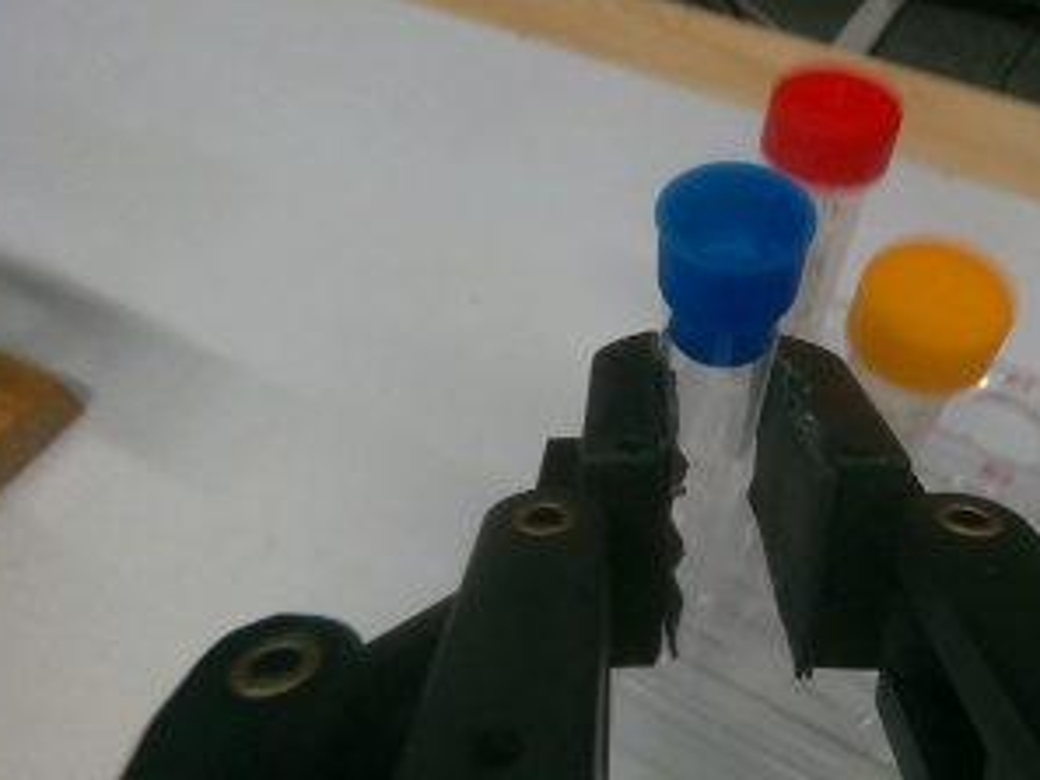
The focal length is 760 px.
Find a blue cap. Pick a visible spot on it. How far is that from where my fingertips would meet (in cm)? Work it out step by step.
Where the fingertips would meet: at (696, 403), depth ~ 11.2 cm
Blue cap: at (737, 215), depth ~ 6.4 cm
Ahead = object depth - fingertip depth = 6.4 - 11.2 = -4.8 cm
Right of the fingertips ~ 0.0 cm
Down from the fingertips ~ -1.9 cm
Total distance = sqrt(ahead**2 + right**2 + down**2) = sqrt((-4.8)**2 + 0.0**2 + (-1.9)**2) = 5.2 cm
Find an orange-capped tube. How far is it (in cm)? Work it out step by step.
Pixel: (933, 299)
Edge pixels: (861, 272), (976, 380)
Span in pixels = sqrt((976 - 861)**2 + (380 - 272)**2) = 158 px
Real span ~ 2.1 cm
Depth = focal length * real span / span in pixels = 760 * 2.1 / 158 = 10.1 cm
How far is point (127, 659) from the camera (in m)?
0.186
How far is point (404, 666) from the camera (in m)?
0.065
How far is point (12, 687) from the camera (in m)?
0.182
